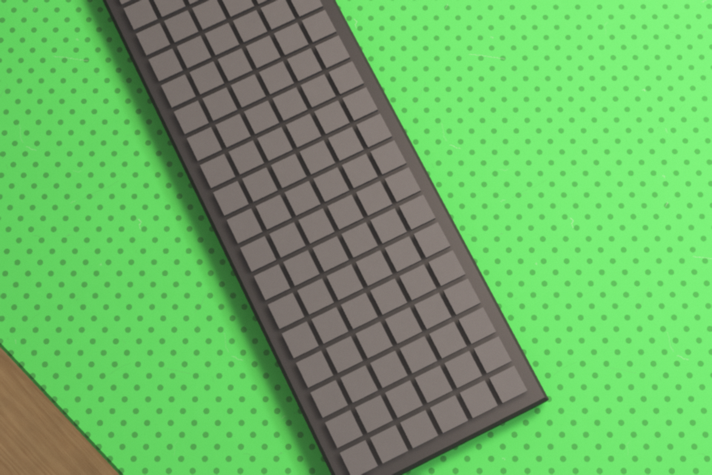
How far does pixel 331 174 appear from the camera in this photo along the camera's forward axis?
2.485 ft

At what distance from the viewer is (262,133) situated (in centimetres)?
76.8

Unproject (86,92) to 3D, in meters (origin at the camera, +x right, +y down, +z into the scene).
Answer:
(-0.168, -0.090, 0.791)

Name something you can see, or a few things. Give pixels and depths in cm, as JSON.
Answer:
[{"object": "keyboard", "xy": [330, 228], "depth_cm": 74.9}]

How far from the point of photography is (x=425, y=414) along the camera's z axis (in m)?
0.720

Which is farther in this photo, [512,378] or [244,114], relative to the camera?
[244,114]

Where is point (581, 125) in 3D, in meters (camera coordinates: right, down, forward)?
(0.138, -0.069, 0.781)

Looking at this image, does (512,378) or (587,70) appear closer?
(512,378)

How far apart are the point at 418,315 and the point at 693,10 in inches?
10.41

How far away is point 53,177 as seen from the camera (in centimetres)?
77.7

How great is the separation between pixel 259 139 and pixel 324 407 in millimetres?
166

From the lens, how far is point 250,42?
783 millimetres

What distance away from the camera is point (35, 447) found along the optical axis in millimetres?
1446

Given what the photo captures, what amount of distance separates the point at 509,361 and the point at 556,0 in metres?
0.236

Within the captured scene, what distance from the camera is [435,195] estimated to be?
29.77 inches

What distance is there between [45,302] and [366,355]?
0.639ft

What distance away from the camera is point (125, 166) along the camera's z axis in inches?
30.65

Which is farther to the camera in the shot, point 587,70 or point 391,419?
point 587,70
